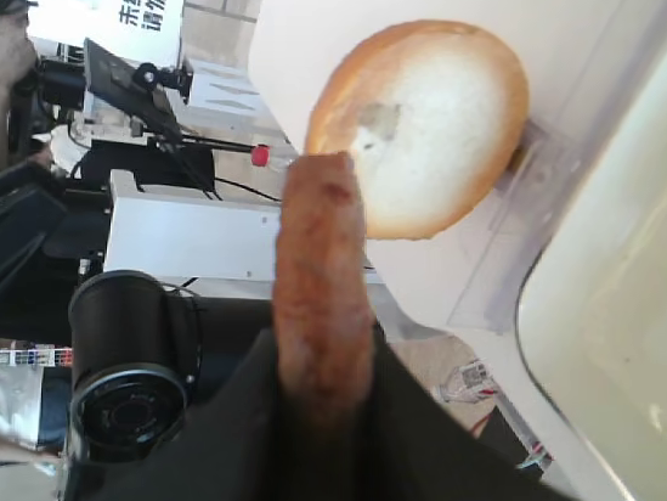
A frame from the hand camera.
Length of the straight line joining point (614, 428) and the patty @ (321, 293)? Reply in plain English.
My estimate is 160 mm.
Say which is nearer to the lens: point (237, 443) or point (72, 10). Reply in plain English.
Looks like point (237, 443).
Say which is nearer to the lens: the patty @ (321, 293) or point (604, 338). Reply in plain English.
The patty @ (321, 293) is nearer the lens.
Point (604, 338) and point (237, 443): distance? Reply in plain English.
Around 188 mm.
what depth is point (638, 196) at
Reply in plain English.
Close to 212 mm.
